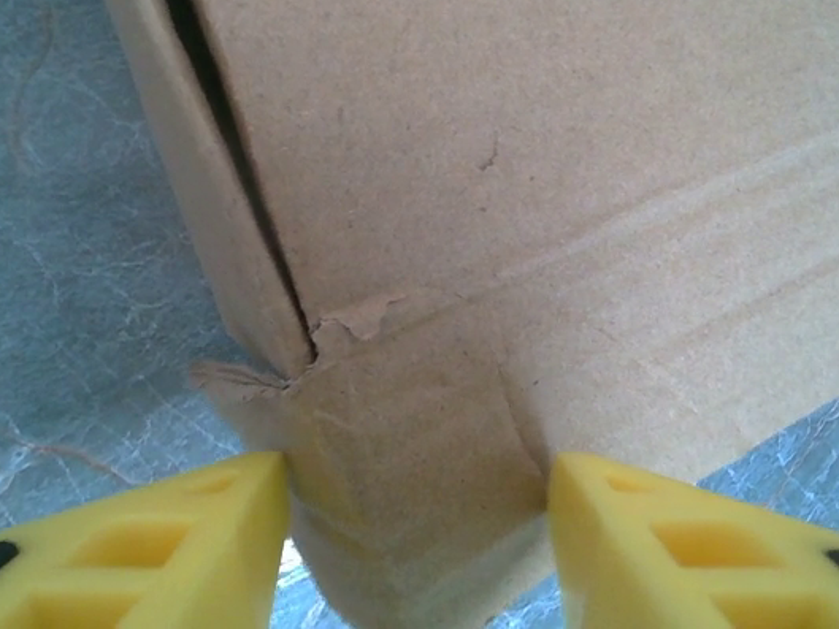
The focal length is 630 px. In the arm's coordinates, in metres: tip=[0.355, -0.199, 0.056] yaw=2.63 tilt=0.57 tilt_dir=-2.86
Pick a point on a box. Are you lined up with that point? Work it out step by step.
Box: pixel (546, 154)
Where the gripper would land: (417, 480)
Error right in the picture ≈ 0.016 m
Error up in the picture ≈ 0.049 m
Picture right, in the arm's axes = (cos(yaw), sin(yaw)) = (cos(2.63), sin(2.63)) = (-0.872, 0.490)
Picture up, in the arm's axes = (-sin(yaw), cos(yaw)) = (-0.490, -0.872)
Move = error right × picture right + error up × picture up = 0.016 × (-0.872, 0.490) + 0.049 × (-0.490, -0.872) = (-0.038, -0.035) m
Goal = tip + move = (0.355, -0.199) + (-0.038, -0.035) = (0.317, -0.234) m
Length of the move = √((-0.038)² + (-0.035)²) = 0.052 m
Lined up (within 0.02 m)? 0.052 ≥ 0.02, so no
